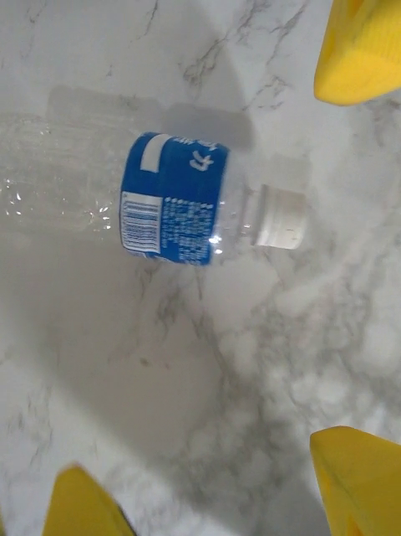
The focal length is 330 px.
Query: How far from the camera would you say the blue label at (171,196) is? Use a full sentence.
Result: The range from the camera to the blue label at (171,196) is 0.142 m.
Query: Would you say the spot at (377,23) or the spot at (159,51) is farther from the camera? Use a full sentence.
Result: Of the spot at (377,23) and the spot at (159,51), the more remote from the camera is the spot at (159,51).
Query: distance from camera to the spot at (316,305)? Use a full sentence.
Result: From the viewpoint of this photo, the spot at (316,305) is 0.219 m away.
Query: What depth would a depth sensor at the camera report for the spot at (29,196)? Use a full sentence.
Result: Looking through the camera, the spot at (29,196) is about 0.213 m away.
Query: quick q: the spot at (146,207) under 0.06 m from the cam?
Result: No.
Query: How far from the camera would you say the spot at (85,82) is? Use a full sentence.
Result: The spot at (85,82) has a depth from the camera of 0.193 m.
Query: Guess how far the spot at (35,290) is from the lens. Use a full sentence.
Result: Relative to the camera, the spot at (35,290) sits at a depth of 0.230 m.
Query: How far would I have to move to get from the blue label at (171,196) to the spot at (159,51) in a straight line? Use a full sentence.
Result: The segment joining the blue label at (171,196) and the spot at (159,51) has a length of 0.104 m.
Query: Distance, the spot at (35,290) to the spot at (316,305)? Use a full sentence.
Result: The distance of the spot at (35,290) from the spot at (316,305) is about 0.195 m.
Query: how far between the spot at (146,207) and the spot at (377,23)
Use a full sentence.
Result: The distance from the spot at (146,207) to the spot at (377,23) is 0.101 m.
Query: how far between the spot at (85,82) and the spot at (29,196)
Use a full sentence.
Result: The spot at (85,82) and the spot at (29,196) are 0.080 m apart.
